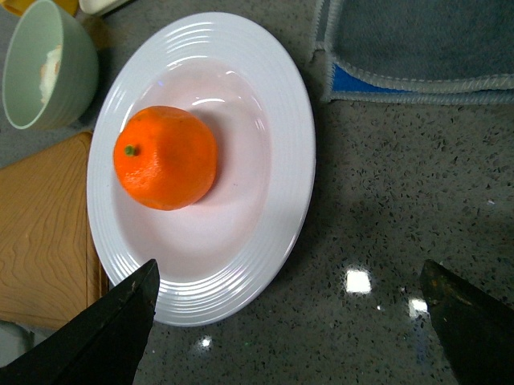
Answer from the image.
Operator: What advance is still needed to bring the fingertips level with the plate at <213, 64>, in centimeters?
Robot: Something like 18.0 centimeters.
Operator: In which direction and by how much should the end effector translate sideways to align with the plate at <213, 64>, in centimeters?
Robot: Just about 4.2 centimeters left.
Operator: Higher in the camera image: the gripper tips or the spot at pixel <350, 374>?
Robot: The gripper tips are higher in the camera image.
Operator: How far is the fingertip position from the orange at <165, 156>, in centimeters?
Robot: It measures 13.1 centimeters.
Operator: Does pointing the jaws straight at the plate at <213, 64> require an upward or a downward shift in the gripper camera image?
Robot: Head up to aim at the plate at <213, 64>.
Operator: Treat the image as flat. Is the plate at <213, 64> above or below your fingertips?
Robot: The plate at <213, 64> appears above the fingertips in the image.
